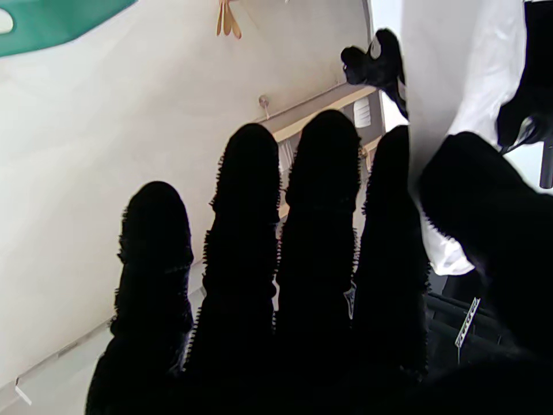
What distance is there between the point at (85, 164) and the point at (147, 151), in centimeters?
11.1 centimeters
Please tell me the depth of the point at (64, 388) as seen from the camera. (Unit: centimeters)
64.3 centimeters
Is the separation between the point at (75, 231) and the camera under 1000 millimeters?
yes
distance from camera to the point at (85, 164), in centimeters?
60.5 centimeters
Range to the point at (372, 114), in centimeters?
112.9 centimeters
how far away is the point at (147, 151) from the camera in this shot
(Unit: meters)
0.661 meters
